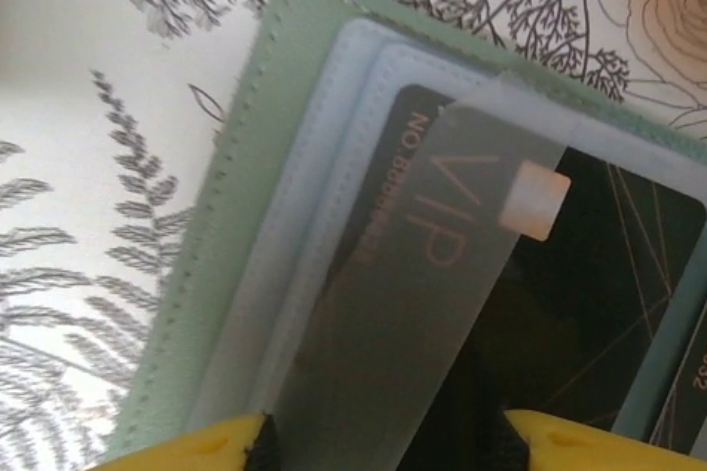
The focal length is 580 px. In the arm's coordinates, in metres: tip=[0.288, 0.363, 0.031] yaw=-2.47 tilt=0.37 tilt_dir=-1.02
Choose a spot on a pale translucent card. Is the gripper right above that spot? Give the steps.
Pale translucent card: at (392, 309)
Spot straight below the gripper: (386, 431)
Error right in the image: about 0.001 m
Error up in the image: about 0.021 m
Image right, in the arm's axes = (cos(yaw), sin(yaw)) = (cos(-2.47), sin(-2.47)) = (-0.783, -0.622)
Image up, in the arm's axes = (-sin(yaw), cos(yaw)) = (0.622, -0.783)
Move = error right * image right + error up * image up = 0.001 * (-0.783, -0.622) + 0.021 * (0.622, -0.783) = (0.012, -0.017) m
New position = tip + move = (0.288, 0.363) + (0.012, -0.017) = (0.300, 0.346) m
Distance to move = sqrt(0.012^2 + (-0.017)^2) = 0.021 m
Lined up (within 0.02 m)? 0.021 >= 0.02, so no
